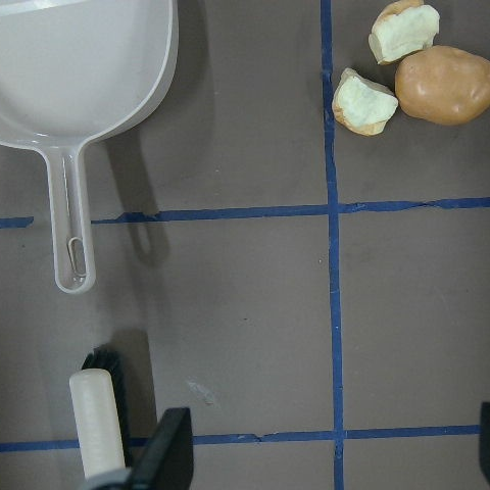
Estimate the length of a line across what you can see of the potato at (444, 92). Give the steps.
Real size ≈ 6.8 cm
Edge pixels: (436, 123), (456, 48)
Apparent size = √((456 - 436)² + (123 - 48)²) = 78 px
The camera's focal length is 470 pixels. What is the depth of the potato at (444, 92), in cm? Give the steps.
Distance from the camera = focal length · real size / apparent size = 470 · 6.8 / 78 = 41.0 cm
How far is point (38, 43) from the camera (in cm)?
45.7
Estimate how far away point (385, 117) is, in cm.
44.2
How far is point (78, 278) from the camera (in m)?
0.412
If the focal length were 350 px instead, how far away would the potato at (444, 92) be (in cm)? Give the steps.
Distance from the camera = focal length · real size / apparent size = 350 · 6.8 / 78 = 30.5 cm
